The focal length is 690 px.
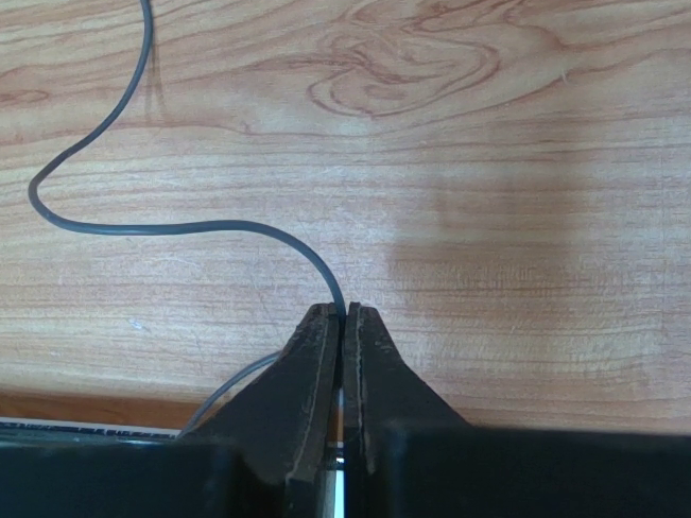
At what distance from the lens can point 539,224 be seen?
161mm

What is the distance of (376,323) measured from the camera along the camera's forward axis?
0.13 m

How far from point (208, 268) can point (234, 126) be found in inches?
1.57

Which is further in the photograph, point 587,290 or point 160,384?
point 160,384

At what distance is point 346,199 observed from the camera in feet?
0.57

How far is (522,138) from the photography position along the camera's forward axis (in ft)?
0.52

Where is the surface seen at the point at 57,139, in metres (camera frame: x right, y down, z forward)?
(-0.083, -0.034, 0.195)

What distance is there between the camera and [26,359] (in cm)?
21.8

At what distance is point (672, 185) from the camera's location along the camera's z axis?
15.0 cm

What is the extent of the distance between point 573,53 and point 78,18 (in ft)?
0.42

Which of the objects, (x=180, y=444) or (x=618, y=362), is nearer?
(x=180, y=444)

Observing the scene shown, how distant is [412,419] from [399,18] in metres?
0.11

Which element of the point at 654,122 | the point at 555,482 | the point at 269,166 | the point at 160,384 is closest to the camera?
the point at 555,482

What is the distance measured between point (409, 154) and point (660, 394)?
0.08 m

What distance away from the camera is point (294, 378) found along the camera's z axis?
0.325ft

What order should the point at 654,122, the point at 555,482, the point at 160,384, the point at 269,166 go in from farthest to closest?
the point at 160,384 → the point at 269,166 → the point at 654,122 → the point at 555,482

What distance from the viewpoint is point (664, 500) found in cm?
3.2

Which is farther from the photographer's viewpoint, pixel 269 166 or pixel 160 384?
pixel 160 384

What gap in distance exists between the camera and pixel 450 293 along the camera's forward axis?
6.73 inches

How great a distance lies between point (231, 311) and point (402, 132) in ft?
0.23

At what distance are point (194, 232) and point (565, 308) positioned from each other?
99 millimetres

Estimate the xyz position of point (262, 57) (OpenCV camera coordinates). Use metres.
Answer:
(-0.021, -0.051, 0.171)

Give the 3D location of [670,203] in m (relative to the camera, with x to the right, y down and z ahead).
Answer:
(0.072, -0.012, 0.151)
